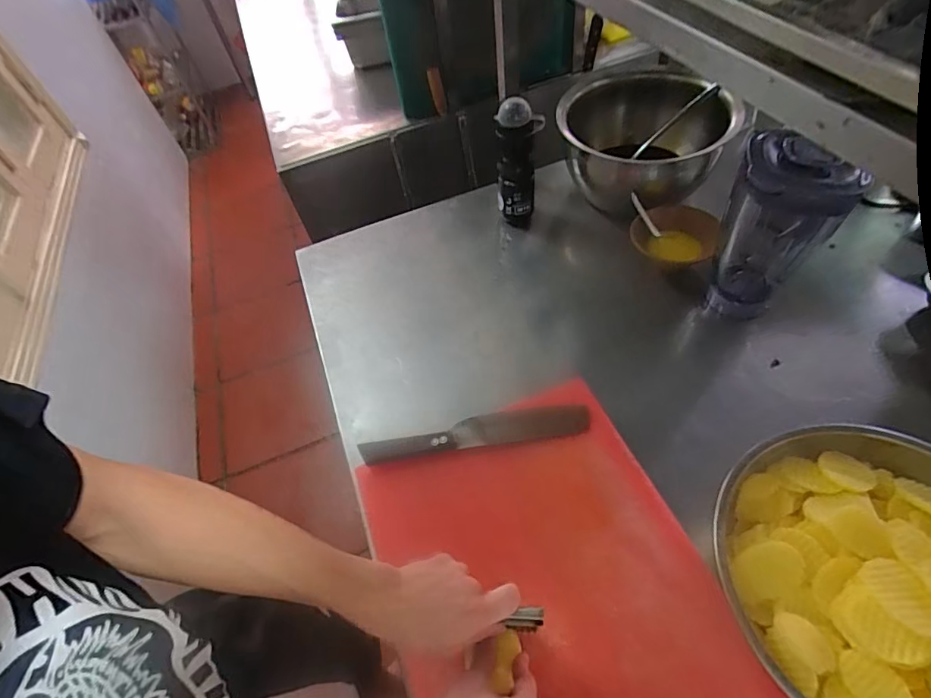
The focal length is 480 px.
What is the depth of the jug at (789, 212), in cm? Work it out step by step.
Endpoints: (816, 143), (719, 313)
Actual size ≈ 28.7 cm
Size in pixels = sqrt((816 - 719)^2 + (313 - 143)^2) = 196 px
Depth = focal length * actual size / size in pixels = 480 * 28.7 / 196 = 70.3 cm
